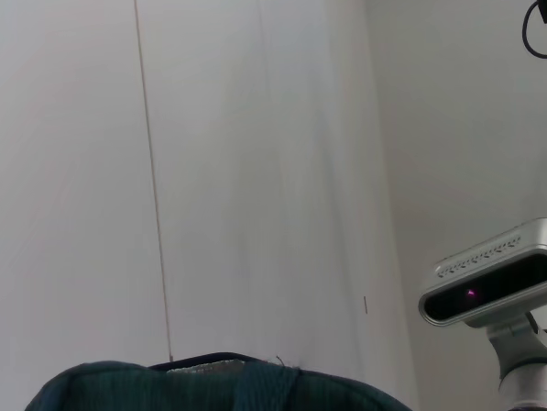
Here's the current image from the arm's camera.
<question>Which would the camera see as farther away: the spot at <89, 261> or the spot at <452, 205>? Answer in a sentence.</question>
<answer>It's the spot at <452, 205>.</answer>
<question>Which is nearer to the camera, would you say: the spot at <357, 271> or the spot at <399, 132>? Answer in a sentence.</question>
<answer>The nearer one is the spot at <357, 271>.</answer>
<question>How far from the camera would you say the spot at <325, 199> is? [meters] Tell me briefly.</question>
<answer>Somewhere near 1.18m.</answer>
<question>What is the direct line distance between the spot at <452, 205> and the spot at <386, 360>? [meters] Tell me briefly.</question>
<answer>Roughly 0.49m in a straight line.</answer>
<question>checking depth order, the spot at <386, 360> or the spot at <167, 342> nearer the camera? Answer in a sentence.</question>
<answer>The spot at <167, 342> is closer.</answer>
